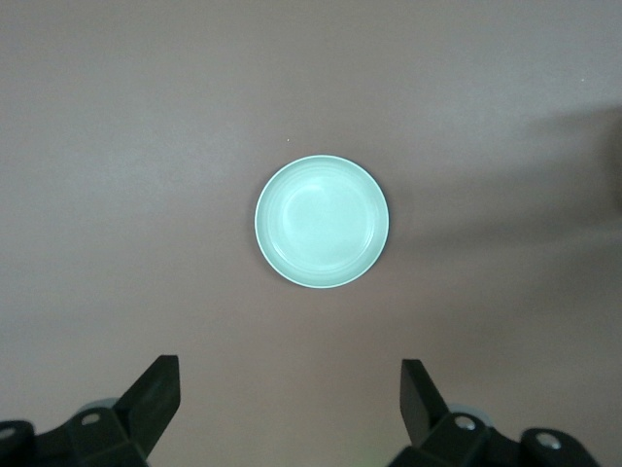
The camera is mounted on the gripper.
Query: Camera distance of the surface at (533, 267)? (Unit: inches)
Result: 21.5 inches
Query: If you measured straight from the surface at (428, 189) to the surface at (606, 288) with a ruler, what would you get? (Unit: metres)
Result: 0.306 metres
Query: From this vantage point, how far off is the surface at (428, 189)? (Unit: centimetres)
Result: 53.2 centimetres
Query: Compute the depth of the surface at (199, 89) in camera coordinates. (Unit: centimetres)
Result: 51.5 centimetres
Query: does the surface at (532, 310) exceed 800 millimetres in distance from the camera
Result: nope
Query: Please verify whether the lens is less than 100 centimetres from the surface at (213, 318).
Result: yep
